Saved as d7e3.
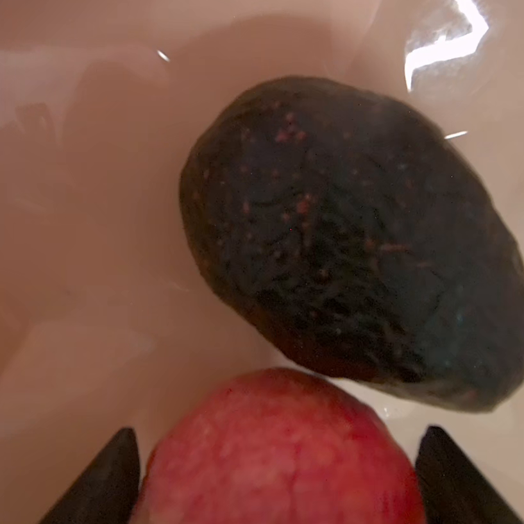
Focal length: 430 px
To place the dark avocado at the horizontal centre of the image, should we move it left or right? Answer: left
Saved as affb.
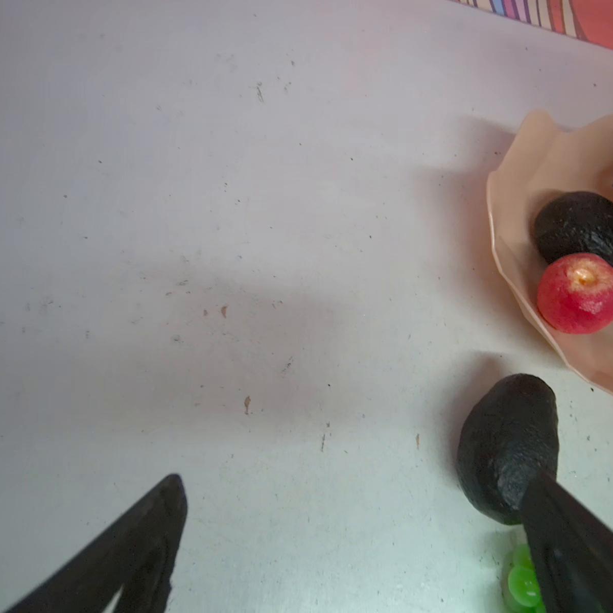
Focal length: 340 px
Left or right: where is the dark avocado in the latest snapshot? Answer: right
